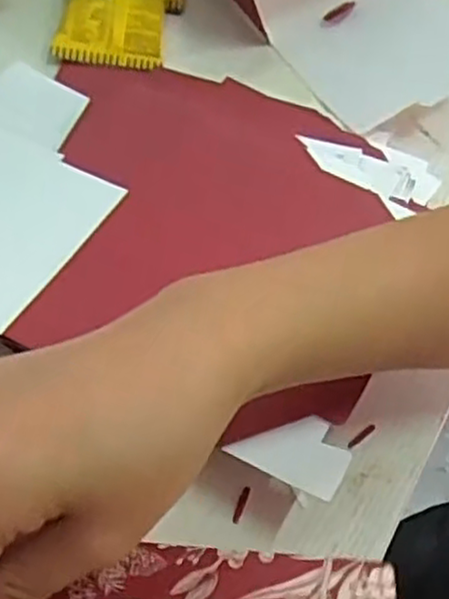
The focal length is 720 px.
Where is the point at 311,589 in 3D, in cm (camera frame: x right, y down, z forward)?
(2.6, 8.8, 21.0)

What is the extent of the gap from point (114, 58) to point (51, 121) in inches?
3.58

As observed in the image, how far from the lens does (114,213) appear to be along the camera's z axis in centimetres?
35.5

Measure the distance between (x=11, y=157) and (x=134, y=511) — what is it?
24.8cm

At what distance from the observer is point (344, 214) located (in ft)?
1.195

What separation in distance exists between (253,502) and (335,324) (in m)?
0.109

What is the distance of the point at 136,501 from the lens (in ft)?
0.601

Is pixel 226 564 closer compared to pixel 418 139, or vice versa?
pixel 226 564

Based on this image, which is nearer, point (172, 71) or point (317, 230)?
point (317, 230)

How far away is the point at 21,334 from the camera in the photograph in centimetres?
30.6

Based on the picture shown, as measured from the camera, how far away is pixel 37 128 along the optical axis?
0.397 metres

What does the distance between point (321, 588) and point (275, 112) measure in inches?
12.00

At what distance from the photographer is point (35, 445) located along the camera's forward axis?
17.2cm

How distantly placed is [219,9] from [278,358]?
0.387 meters

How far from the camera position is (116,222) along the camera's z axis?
13.87 inches

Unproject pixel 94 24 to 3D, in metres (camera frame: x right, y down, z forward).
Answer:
(-0.082, -0.172, 0.480)

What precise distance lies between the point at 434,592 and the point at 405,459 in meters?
0.196

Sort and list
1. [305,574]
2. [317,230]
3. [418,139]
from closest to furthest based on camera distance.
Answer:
[305,574] → [317,230] → [418,139]

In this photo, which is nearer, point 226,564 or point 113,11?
point 226,564

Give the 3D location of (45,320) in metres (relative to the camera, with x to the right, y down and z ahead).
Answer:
(-0.077, 0.010, 0.311)

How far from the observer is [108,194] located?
361mm

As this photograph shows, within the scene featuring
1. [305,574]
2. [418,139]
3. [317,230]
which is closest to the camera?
[305,574]

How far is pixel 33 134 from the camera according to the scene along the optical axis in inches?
15.26
